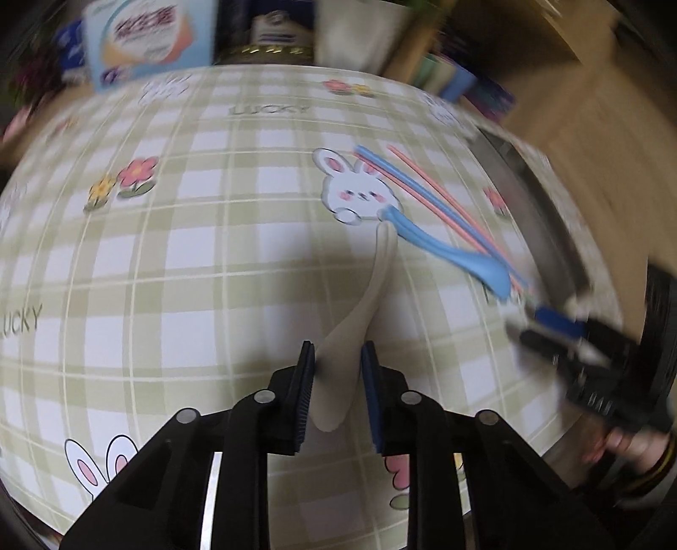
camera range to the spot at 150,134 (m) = 0.19
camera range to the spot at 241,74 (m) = 0.28
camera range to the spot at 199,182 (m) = 0.18
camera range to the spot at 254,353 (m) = 0.14
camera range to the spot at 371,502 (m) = 0.12
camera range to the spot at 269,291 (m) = 0.16
